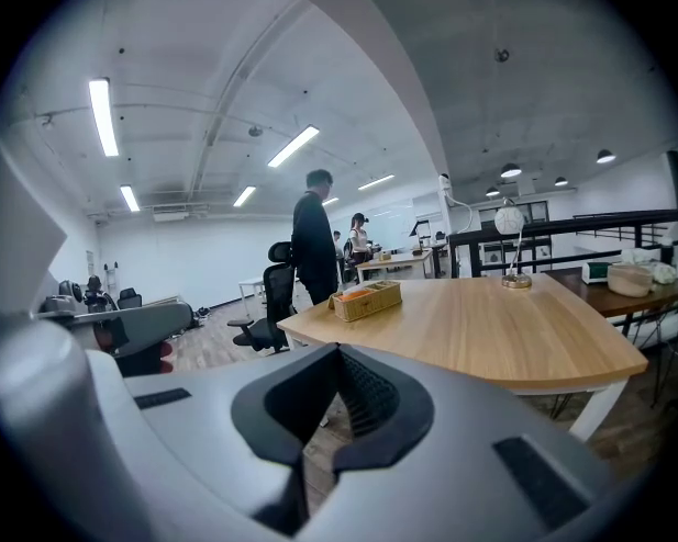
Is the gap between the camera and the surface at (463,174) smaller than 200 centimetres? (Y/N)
N
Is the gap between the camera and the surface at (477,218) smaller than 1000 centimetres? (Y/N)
Y
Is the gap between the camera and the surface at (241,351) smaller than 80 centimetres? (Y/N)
N
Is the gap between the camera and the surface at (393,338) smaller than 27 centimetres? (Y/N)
N
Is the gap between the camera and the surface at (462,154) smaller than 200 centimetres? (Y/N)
N
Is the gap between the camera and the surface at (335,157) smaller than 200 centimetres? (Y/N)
N
